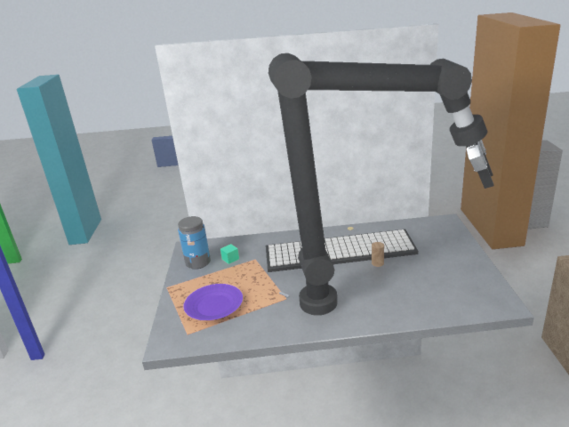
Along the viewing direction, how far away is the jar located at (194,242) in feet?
4.7 feet
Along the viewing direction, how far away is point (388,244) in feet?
4.8 feet
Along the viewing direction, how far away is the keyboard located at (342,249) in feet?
4.8 feet
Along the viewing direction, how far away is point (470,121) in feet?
3.6 feet
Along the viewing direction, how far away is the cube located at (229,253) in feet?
4.8 feet
